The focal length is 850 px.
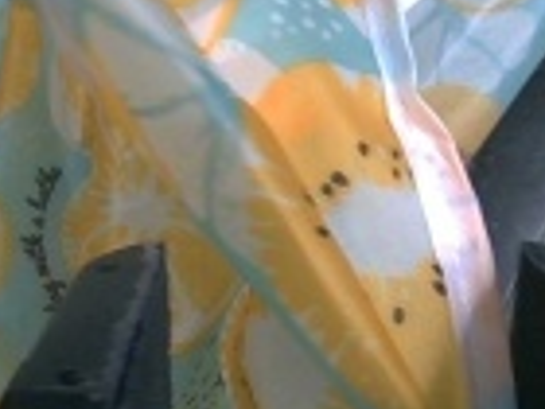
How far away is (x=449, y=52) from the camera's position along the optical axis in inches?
7.11

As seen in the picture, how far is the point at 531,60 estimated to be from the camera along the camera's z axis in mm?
186

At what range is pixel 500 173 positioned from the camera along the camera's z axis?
186 mm

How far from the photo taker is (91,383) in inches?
2.80

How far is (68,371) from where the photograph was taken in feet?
0.241

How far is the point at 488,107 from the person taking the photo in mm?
180

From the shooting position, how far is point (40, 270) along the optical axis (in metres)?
0.197

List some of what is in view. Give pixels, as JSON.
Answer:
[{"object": "cloth", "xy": [321, 274]}]

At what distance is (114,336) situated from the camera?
0.262 feet
